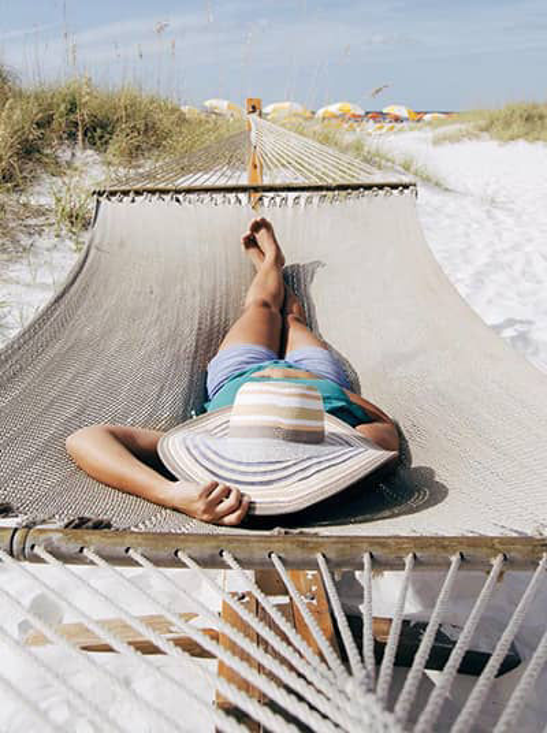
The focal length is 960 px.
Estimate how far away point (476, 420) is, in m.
3.040
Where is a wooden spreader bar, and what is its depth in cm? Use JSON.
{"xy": [257, 186], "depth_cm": 406.2}
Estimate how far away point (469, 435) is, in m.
2.996
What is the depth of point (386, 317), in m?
3.776
